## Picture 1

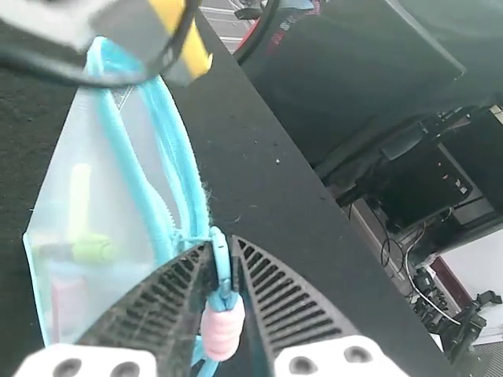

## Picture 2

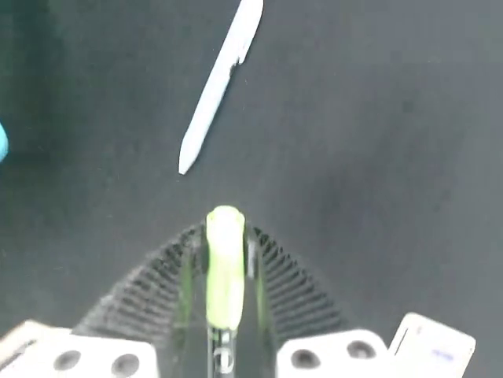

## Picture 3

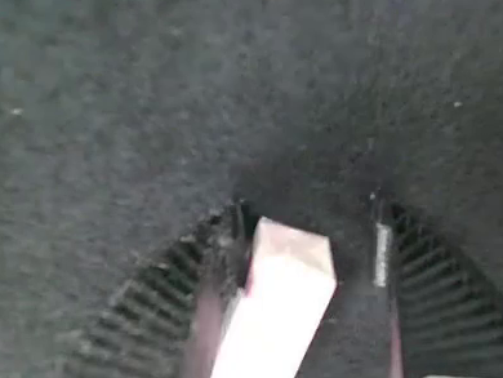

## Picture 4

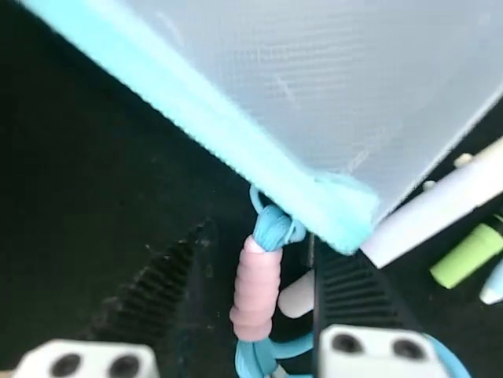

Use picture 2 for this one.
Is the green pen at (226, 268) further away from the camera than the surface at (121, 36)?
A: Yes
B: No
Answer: B: No
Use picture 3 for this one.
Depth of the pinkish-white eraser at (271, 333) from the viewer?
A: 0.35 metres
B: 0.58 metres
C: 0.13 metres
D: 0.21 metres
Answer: C: 0.13 metres
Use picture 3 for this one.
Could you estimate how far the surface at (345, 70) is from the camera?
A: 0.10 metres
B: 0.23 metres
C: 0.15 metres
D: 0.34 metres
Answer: A: 0.10 metres
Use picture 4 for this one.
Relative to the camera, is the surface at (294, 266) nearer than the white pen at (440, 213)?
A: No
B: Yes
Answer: A: No
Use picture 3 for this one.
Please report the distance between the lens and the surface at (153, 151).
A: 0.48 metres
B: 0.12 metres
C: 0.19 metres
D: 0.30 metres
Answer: B: 0.12 metres
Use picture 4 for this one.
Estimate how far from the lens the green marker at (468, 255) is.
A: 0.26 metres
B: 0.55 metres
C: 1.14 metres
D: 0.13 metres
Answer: D: 0.13 metres
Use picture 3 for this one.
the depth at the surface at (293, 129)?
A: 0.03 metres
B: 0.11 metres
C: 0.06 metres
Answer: B: 0.11 metres
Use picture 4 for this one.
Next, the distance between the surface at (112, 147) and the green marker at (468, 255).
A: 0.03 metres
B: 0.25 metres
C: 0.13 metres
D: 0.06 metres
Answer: C: 0.13 metres
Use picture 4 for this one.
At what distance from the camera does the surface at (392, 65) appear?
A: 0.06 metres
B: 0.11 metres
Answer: B: 0.11 metres
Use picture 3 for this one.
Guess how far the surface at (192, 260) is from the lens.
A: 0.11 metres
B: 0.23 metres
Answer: A: 0.11 metres
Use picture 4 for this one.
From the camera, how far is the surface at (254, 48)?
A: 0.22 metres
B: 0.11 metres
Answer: B: 0.11 metres
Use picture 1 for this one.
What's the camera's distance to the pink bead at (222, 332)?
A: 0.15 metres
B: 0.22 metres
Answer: A: 0.15 metres
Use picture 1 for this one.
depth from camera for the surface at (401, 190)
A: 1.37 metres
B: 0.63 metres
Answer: A: 1.37 metres
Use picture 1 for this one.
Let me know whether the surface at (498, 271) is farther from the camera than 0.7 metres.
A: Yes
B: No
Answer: A: Yes
